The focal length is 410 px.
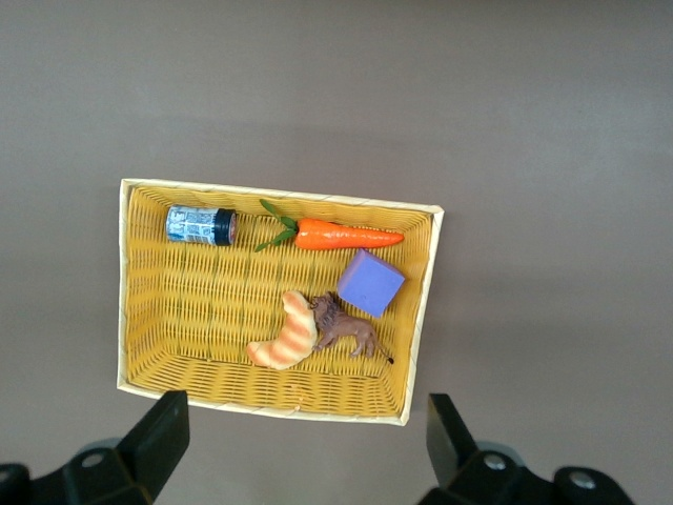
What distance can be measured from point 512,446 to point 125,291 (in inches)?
23.29

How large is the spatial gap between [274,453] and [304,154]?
44.4 centimetres

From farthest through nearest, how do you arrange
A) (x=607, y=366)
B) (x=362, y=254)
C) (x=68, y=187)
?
(x=607, y=366) → (x=68, y=187) → (x=362, y=254)

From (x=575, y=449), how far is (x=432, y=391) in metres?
0.240

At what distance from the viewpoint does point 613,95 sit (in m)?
0.528

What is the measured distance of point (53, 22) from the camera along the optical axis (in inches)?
20.26

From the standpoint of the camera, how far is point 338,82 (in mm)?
526

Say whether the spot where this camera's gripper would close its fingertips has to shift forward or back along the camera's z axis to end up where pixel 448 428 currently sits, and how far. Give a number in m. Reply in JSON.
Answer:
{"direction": "back", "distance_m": 0.042}

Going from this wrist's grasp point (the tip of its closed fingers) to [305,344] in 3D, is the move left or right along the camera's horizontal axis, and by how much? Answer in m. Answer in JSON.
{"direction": "left", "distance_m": 0.034}

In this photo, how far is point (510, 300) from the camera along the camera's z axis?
0.572m

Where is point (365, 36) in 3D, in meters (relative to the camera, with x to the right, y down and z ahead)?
(0.034, -0.278, 0.517)

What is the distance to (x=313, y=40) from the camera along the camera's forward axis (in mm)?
518

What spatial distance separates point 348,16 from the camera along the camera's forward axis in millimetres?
513

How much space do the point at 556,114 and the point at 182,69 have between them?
0.493 meters

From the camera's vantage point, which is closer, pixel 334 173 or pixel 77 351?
pixel 334 173

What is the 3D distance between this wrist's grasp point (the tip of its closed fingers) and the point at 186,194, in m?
0.397

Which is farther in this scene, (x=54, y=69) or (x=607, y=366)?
(x=607, y=366)

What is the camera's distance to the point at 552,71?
0.523m

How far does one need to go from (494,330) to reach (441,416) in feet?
1.611

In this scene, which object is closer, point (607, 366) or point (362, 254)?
point (362, 254)

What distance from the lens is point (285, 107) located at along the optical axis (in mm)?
532

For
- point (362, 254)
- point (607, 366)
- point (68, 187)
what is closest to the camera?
point (362, 254)

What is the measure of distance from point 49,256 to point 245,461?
1.348 feet

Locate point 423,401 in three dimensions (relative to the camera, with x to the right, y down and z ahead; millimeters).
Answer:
(124, 217, 597)

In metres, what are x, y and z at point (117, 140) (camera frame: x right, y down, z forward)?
(-0.296, -0.152, 0.539)

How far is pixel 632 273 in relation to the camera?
0.565m

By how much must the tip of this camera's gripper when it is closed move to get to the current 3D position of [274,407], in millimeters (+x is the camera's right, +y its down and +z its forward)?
(-74, 143, 371)
